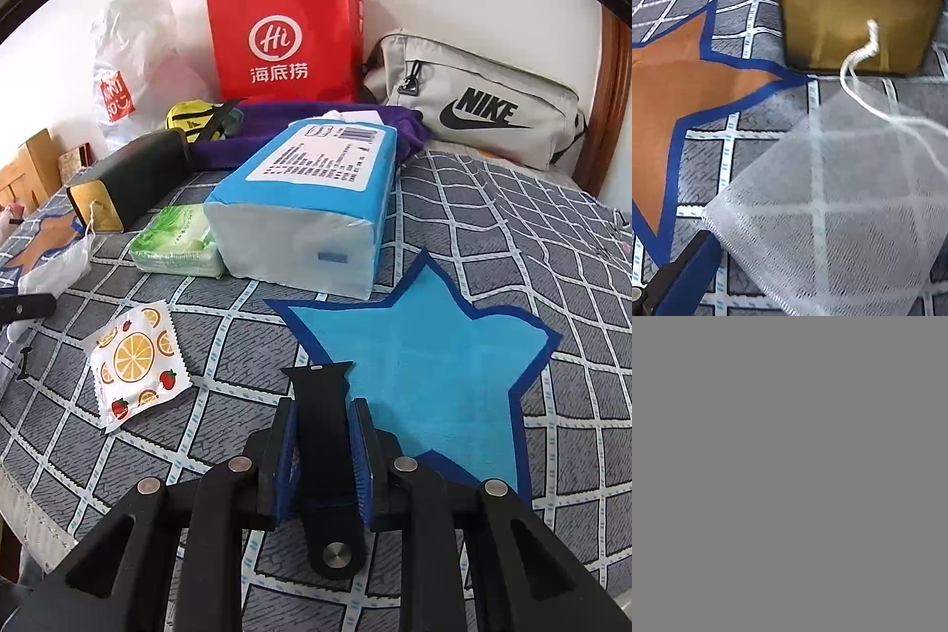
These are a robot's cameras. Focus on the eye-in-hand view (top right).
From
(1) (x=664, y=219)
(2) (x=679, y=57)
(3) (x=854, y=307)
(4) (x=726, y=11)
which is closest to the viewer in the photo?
(3) (x=854, y=307)

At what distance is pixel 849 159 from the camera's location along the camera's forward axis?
0.131m

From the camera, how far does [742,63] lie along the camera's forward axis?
0.166 m

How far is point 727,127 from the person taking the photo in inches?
5.69

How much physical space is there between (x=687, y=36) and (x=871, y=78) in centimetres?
13.3

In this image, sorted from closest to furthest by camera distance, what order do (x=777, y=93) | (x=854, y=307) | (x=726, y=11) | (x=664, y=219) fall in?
(x=854, y=307)
(x=664, y=219)
(x=777, y=93)
(x=726, y=11)

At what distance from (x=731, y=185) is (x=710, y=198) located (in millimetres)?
11

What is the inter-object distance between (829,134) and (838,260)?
61 mm

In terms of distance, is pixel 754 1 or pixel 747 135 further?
pixel 754 1

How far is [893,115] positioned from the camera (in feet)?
0.463

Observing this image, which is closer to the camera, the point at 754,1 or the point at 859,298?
the point at 859,298

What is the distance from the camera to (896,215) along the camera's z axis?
0.378 ft

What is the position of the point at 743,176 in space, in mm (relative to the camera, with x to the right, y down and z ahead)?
(-21, 9, 129)

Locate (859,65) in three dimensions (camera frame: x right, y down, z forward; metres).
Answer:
(0.038, -0.053, 0.153)

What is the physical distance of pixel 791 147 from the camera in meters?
0.136

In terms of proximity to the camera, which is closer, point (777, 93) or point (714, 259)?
point (714, 259)

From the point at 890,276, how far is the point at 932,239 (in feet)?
0.083

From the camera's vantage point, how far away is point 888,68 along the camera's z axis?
152 mm

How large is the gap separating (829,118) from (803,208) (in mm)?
50

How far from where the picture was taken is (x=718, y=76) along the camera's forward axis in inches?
6.38

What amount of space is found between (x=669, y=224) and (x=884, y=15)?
0.141 m

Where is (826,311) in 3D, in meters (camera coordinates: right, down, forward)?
(0.012, 0.061, 0.100)

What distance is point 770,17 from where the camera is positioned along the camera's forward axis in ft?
0.603
